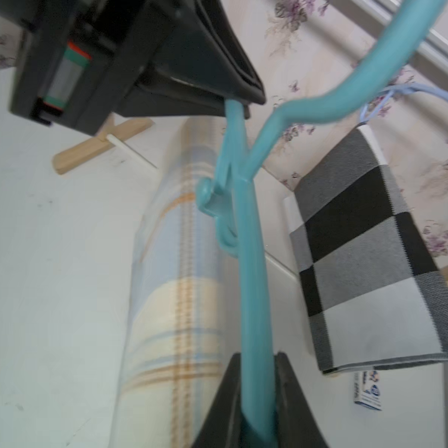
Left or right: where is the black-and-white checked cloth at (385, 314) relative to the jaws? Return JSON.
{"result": "right"}
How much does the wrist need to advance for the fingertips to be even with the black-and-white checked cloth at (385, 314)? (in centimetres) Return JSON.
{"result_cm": 16.7}
